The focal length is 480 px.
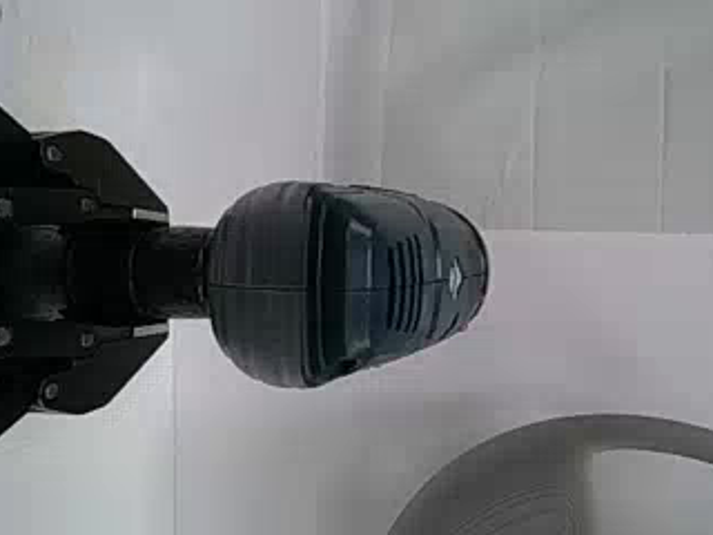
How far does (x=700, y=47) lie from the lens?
0.860m

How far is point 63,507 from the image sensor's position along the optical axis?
0.264 meters

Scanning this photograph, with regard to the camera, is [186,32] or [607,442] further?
[186,32]

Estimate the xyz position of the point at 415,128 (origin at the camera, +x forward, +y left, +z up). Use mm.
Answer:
(911, -112, 264)

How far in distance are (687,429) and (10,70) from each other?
36.6 centimetres

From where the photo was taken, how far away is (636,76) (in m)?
0.871

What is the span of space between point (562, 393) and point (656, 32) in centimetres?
84.9

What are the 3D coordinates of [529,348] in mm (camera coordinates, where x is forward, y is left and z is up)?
(331, -120, -56)

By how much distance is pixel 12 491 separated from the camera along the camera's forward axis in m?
0.231

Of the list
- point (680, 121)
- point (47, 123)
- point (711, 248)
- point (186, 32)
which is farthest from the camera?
point (680, 121)

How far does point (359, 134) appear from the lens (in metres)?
0.918

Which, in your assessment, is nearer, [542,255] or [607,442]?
[607,442]

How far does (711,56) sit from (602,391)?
0.851 meters

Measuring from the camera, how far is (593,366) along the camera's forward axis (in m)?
0.326

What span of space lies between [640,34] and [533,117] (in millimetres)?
241

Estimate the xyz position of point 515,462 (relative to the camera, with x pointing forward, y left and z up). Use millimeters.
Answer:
(243, -81, -99)

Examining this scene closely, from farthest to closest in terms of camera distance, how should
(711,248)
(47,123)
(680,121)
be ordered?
(680,121) → (711,248) → (47,123)

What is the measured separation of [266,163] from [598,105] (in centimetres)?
64.8

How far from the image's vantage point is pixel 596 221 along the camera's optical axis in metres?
0.879

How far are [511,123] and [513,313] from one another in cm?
66.1

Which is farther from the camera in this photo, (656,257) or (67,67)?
(656,257)

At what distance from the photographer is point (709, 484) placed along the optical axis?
317 millimetres

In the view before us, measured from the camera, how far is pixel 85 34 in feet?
0.870
